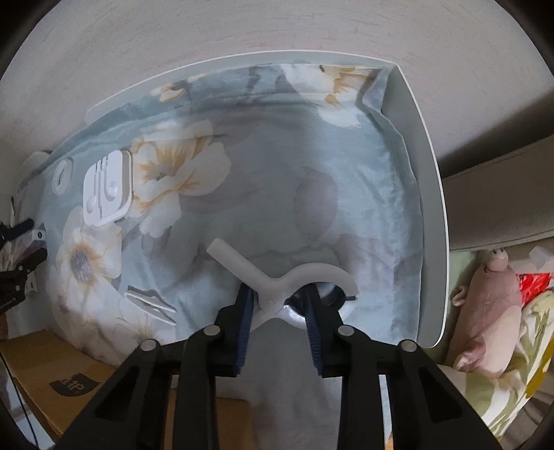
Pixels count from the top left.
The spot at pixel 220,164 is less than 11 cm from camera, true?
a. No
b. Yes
a
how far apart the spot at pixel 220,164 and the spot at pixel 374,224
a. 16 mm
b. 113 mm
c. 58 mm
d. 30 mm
b
